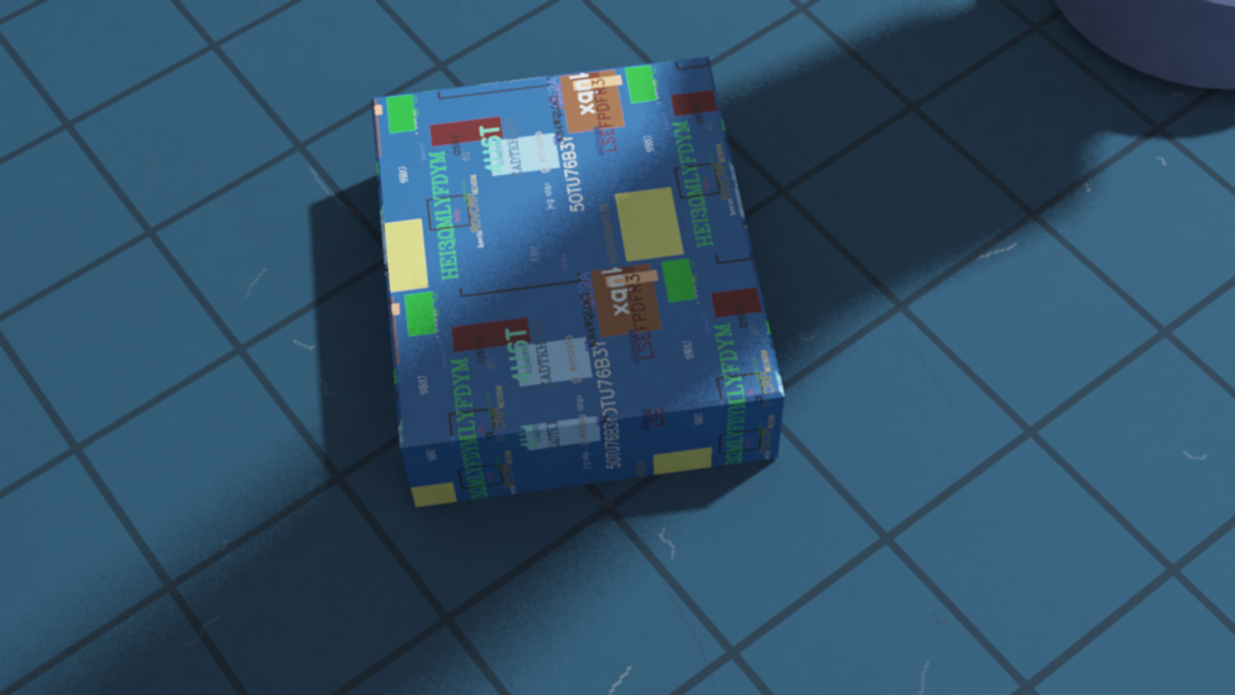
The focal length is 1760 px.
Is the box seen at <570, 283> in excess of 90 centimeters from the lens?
no
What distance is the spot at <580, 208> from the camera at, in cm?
36.7 centimeters
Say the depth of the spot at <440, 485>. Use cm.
35.2 centimeters
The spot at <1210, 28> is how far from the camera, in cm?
39.3 centimeters
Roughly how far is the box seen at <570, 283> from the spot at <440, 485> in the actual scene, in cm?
4.8 centimeters
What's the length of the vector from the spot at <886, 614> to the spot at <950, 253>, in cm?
8.9 centimeters
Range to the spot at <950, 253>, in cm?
39.0 centimeters
